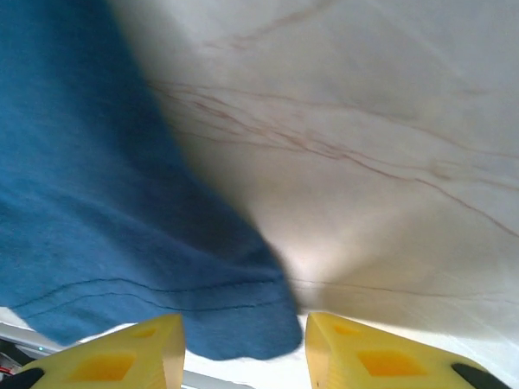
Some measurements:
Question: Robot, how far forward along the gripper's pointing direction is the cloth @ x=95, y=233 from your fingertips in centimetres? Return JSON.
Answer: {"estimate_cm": 1.4}

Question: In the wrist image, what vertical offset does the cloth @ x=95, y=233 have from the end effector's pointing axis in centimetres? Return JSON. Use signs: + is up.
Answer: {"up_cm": 2.2}

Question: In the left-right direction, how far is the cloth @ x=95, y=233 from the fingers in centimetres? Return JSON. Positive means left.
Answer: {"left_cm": 4.2}

